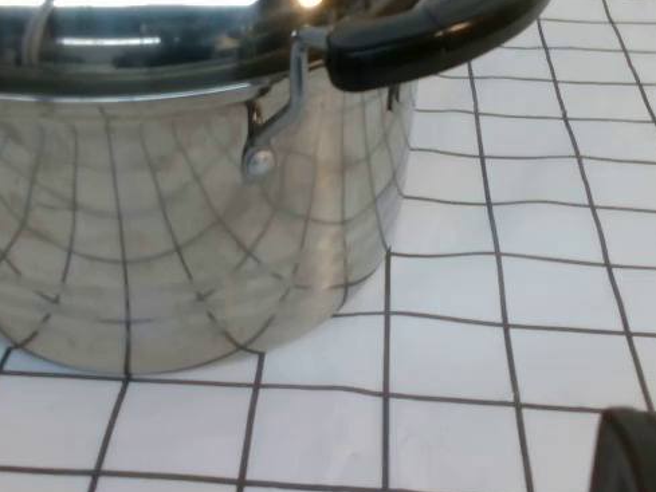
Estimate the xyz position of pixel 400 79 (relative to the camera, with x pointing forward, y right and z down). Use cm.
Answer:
(18.6, 1.7, -3.8)

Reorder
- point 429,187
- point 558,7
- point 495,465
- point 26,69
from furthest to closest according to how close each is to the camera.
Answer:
point 558,7 → point 429,187 → point 495,465 → point 26,69

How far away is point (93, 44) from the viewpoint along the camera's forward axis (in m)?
0.221

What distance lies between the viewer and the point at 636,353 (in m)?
0.341

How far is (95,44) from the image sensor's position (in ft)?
0.725

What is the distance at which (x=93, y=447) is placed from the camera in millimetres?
291

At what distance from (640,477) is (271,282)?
211mm

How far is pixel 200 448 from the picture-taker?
294mm

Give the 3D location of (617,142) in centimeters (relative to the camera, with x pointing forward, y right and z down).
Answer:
(45.7, 16.2, -5.8)

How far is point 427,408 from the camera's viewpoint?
0.313m

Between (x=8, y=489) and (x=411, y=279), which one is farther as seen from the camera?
(x=411, y=279)

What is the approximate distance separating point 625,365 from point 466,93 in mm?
210

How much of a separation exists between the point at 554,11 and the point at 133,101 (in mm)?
433

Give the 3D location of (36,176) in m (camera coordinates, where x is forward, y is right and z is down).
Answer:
(0.241, -0.086, -0.021)

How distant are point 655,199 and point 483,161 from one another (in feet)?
0.291

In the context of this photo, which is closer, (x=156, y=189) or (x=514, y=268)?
(x=156, y=189)

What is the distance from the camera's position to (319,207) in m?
0.283

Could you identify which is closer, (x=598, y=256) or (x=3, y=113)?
(x=3, y=113)

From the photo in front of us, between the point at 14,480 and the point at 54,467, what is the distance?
0.52 inches

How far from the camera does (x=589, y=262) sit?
1.252 ft

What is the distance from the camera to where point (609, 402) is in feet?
1.053

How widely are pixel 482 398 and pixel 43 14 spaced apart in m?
0.207

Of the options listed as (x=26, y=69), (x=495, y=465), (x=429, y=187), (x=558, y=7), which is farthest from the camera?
(x=558, y=7)
